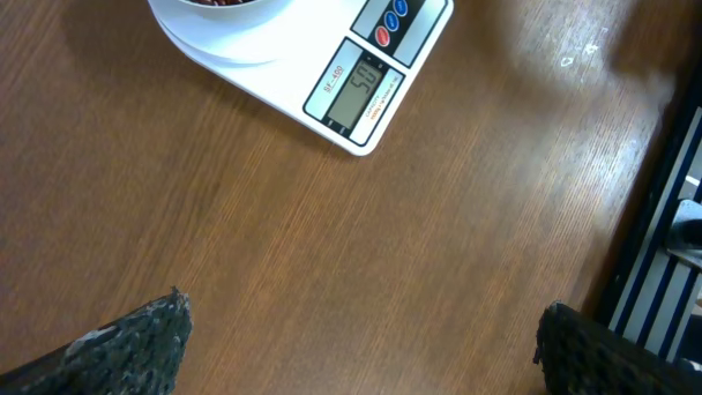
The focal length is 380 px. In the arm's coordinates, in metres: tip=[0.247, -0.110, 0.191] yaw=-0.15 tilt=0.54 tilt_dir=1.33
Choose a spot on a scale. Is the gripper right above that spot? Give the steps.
Scale: at (327, 61)
Going straight down, the gripper lands at: (355, 251)
Offset right in the picture ≈ -0.024 m
Offset up in the picture ≈ 0.144 m
Picture right, in the arm's axes = (cos(yaw), sin(yaw)) = (cos(-0.15), sin(-0.15)) = (0.989, -0.149)
Picture up, in the arm's axes = (-sin(yaw), cos(yaw)) = (0.149, 0.989)
Move = offset right · picture right + offset up · picture up = -0.024 · (0.989, -0.149) + 0.144 · (0.149, 0.989) = (-0.002, 0.146) m
Goal = tip + move = (0.247, -0.110) + (-0.002, 0.146) = (0.245, 0.036) m
Length of the move = √((-0.002)² + 0.146²) = 0.146 m
Lined up (within 0.02 m)? 0.146 ≥ 0.02, so no
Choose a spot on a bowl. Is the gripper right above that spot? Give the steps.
Bowl: at (252, 13)
Going straight down, the gripper lands at: (355, 251)
Offset right in the picture ≈ -0.068 m
Offset up in the picture ≈ 0.154 m
Picture right, in the arm's axes = (cos(yaw), sin(yaw)) = (cos(-0.15), sin(-0.15)) = (0.989, -0.149)
Picture up, in the arm's axes = (-sin(yaw), cos(yaw)) = (0.149, 0.989)
Move = offset right · picture right + offset up · picture up = -0.068 · (0.989, -0.149) + 0.154 · (0.149, 0.989) = (-0.044, 0.162) m
Goal = tip + move = (0.247, -0.110) + (-0.044, 0.162) = (0.203, 0.052) m
Length of the move = √((-0.044)² + 0.162²) = 0.168 m
Lined up (within 0.02 m)? 0.168 ≥ 0.02, so no
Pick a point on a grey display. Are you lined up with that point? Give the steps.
Grey display: at (363, 82)
Going straight down, the gripper lands at: (355, 251)
Offset right in the picture ≈ 0.004 m
Offset up in the picture ≈ 0.130 m
Picture right, in the arm's axes = (cos(yaw), sin(yaw)) = (cos(-0.15), sin(-0.15)) = (0.989, -0.149)
Picture up, in the arm's axes = (-sin(yaw), cos(yaw)) = (0.149, 0.989)
Move = offset right · picture right + offset up · picture up = 0.004 · (0.989, -0.149) + 0.130 · (0.149, 0.989) = (0.023, 0.128) m
Goal = tip + move = (0.247, -0.110) + (0.023, 0.128) = (0.270, 0.018) m
Length of the move = √(0.023² + 0.128²) = 0.130 m
Lined up (within 0.02 m)? 0.130 ≥ 0.02, so no
